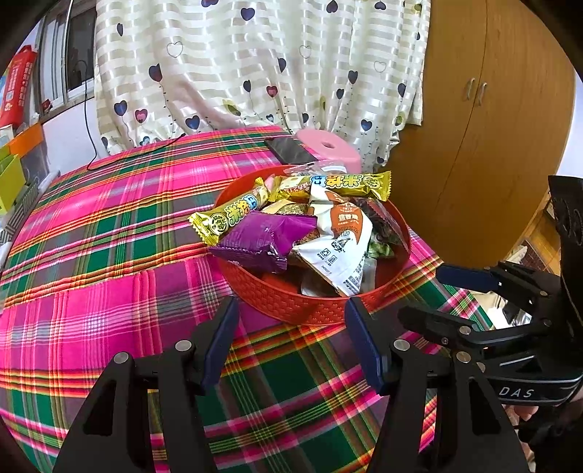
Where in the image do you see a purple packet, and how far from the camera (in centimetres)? (262, 237), 15.2 centimetres
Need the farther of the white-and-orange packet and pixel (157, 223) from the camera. pixel (157, 223)
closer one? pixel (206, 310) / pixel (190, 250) pixel (206, 310)
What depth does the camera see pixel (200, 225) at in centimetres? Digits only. 16.8
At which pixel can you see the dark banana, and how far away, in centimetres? No dark banana in view
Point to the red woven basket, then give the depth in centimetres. (262, 287), 16.5 centimetres
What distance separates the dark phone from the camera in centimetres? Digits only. 46.4
